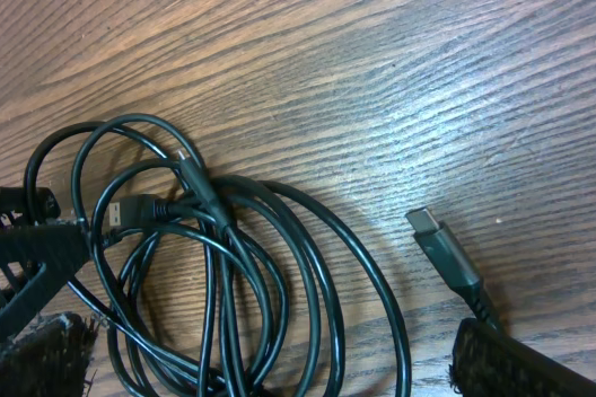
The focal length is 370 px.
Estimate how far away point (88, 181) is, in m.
0.22
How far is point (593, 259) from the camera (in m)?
0.12
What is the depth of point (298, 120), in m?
0.16
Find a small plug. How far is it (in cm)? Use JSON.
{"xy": [437, 241], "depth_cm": 11.4}
